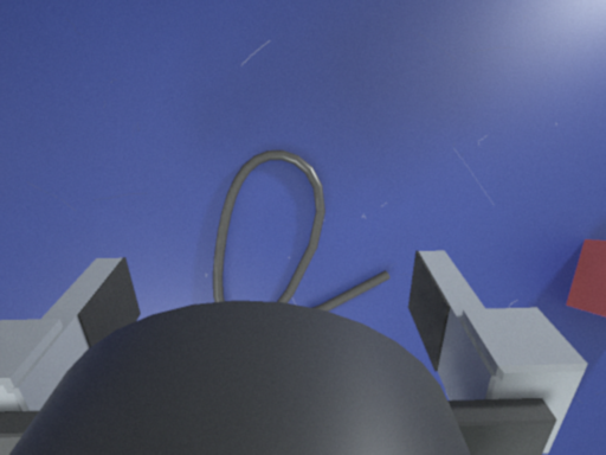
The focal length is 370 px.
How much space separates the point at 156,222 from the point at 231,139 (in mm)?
64

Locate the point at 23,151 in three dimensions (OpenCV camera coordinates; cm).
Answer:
(-15.3, -4.2, 20.4)

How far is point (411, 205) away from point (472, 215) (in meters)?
0.042

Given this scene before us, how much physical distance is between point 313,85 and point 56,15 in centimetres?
14.6

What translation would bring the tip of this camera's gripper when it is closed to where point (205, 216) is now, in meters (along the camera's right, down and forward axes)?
(-0.046, -0.026, 0.087)

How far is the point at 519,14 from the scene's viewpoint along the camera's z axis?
23.8 cm

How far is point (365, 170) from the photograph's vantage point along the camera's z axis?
0.228m

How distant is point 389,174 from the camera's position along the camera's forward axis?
0.755ft

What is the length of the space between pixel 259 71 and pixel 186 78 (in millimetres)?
42

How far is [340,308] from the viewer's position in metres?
0.229

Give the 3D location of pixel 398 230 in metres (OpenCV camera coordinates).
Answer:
(0.059, 0.002, 0.232)

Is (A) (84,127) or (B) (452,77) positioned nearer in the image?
(A) (84,127)

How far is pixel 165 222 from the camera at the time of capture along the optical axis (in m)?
0.214

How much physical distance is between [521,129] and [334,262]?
14.9 cm

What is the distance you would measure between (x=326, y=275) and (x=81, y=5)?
205 millimetres

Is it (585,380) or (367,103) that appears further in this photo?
(585,380)

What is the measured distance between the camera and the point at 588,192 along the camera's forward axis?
0.813ft

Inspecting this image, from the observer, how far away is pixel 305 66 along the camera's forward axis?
0.728ft

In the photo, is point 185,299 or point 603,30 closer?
point 185,299

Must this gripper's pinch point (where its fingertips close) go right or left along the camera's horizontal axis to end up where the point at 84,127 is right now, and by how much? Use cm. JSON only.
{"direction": "left", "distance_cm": 11.1}

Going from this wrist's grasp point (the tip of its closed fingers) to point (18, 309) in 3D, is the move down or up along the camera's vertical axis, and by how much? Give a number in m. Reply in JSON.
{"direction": "down", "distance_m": 0.026}

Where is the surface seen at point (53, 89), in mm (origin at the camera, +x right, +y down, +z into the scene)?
(-137, -76, 205)

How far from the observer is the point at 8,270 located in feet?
0.670

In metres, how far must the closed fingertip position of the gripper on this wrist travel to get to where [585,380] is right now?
0.249

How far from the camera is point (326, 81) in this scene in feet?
0.734
